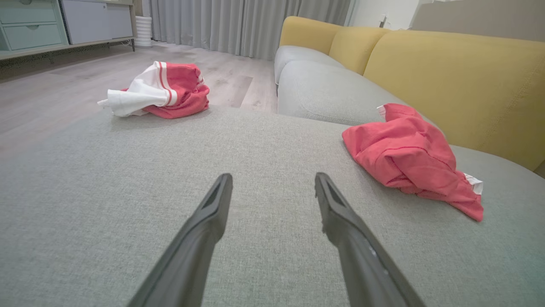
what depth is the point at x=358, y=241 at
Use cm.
6.8 cm
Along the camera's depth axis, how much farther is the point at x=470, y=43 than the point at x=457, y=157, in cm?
31.5 cm
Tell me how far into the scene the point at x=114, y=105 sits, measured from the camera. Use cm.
31.4 cm
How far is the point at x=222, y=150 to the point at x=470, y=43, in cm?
102.0 cm
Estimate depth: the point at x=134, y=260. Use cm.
16.9 cm
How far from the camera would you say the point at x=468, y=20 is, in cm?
106.4 cm
